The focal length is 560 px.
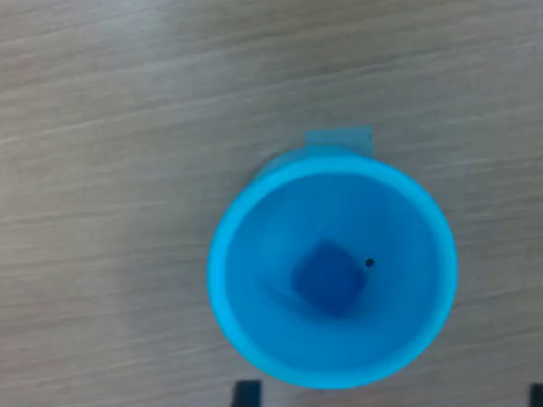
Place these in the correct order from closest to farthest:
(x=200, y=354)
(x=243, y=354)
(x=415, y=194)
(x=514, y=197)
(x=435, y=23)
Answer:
(x=415, y=194), (x=243, y=354), (x=435, y=23), (x=514, y=197), (x=200, y=354)

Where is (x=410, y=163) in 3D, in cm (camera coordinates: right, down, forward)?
(7.1, -2.1, 28.5)

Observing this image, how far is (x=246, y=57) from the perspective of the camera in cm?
27.1

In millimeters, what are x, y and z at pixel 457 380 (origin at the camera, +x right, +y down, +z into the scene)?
(105, 101, 320)

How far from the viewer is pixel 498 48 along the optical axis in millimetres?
269

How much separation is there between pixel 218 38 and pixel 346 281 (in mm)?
140

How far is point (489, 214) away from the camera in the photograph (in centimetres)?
29.3

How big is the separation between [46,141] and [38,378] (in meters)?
0.135

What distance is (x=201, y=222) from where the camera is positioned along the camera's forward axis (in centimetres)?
29.4

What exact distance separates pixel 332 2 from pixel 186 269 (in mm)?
154

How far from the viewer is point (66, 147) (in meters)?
0.283

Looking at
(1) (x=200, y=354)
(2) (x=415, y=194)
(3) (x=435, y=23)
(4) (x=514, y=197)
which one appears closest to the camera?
(2) (x=415, y=194)

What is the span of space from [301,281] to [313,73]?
10.8 cm

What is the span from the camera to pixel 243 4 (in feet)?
0.866

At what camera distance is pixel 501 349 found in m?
0.314

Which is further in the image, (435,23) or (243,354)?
(435,23)

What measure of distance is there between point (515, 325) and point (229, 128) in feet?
0.625

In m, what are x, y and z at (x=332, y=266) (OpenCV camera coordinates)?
(0.032, 0.034, 0.297)

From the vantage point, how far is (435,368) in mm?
318

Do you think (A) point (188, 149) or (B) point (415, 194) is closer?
(B) point (415, 194)

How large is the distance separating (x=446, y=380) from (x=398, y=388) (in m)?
0.028

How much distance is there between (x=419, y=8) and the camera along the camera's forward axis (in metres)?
0.265

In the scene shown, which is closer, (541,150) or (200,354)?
(541,150)
